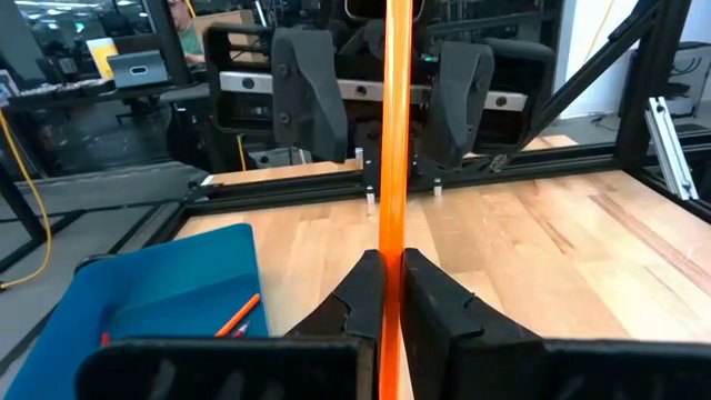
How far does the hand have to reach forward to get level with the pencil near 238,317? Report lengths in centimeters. 20.9 centimeters ahead.
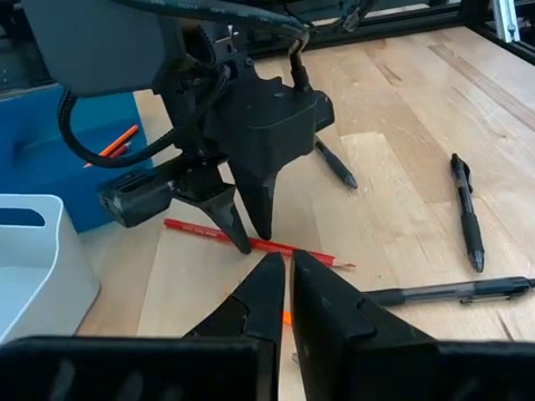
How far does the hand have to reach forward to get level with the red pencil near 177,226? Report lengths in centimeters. 20.8 centimeters ahead.
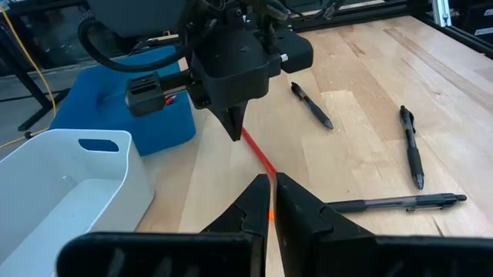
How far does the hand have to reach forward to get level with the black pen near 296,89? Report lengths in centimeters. 31.9 centimeters ahead.
